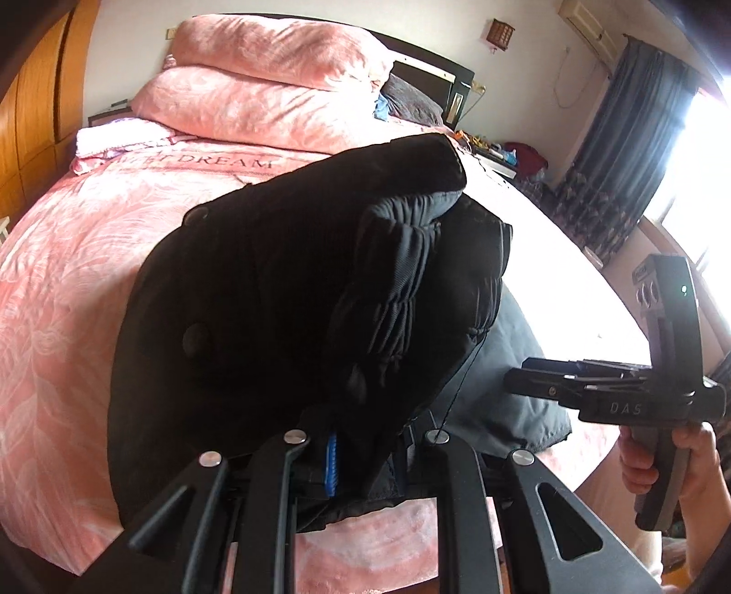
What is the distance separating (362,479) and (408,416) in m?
0.039

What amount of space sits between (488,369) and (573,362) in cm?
7.9

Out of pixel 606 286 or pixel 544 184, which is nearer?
pixel 606 286

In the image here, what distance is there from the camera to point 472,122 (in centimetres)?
172.8

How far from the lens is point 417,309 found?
0.085 meters

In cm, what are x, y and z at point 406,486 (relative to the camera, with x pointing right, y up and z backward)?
(1.1, -4.8, -6.5)

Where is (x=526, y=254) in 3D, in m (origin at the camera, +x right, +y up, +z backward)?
(0.362, 0.127, -0.549)

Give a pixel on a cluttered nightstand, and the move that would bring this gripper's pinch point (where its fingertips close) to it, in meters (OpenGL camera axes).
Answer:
(502, 155), offset (1.056, 1.231, -1.597)

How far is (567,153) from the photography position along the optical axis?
6.625 feet

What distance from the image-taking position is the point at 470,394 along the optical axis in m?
0.195

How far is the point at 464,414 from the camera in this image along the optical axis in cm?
18.6

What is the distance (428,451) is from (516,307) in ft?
0.908

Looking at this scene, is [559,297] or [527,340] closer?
[527,340]

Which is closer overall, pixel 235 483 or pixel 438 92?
pixel 235 483

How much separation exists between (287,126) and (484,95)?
6.469 feet

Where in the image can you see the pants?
[292,292]

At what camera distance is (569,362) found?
0.623 feet

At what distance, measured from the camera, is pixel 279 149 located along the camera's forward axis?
0.543m

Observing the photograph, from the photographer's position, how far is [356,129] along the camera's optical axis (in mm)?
555
